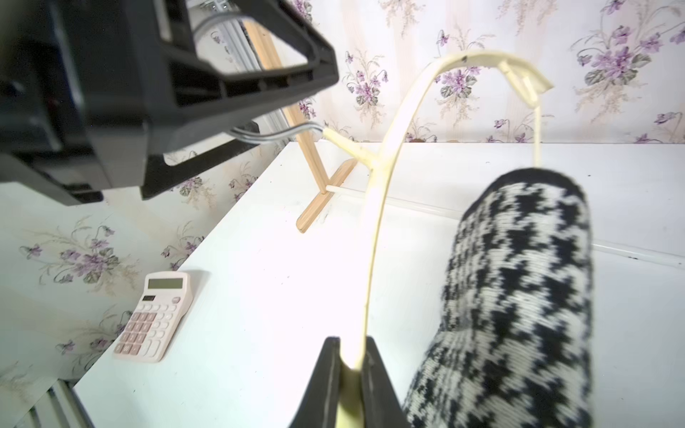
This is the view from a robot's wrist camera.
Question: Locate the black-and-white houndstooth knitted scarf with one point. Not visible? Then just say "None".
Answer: (519, 289)

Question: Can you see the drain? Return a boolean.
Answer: false

